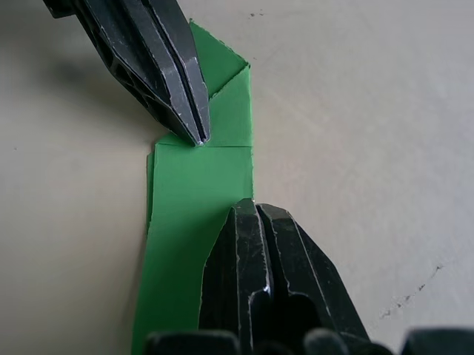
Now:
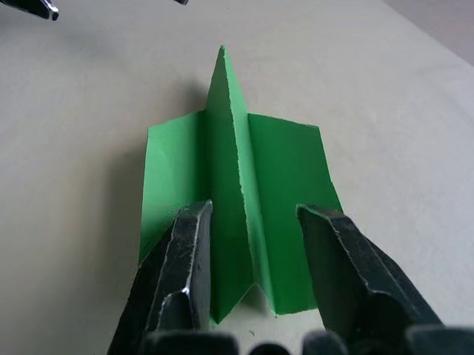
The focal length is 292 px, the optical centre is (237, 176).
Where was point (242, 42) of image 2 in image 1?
out of view
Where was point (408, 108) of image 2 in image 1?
out of view
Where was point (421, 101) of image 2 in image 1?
out of view
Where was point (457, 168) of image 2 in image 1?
out of view
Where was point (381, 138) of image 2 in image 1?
out of view
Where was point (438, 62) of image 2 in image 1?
out of view
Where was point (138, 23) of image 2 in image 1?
out of view
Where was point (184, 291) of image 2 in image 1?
on the gripper
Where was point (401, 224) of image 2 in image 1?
out of view
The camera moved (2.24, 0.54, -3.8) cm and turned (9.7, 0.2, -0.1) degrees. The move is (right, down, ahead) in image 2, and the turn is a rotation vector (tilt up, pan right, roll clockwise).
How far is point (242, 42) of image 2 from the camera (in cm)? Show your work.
Match in image 1: out of view, so can't triangulate
Estimated depth: about 21.4 cm
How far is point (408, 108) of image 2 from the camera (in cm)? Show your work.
Match in image 1: out of view, so can't triangulate
Estimated depth: about 18.8 cm
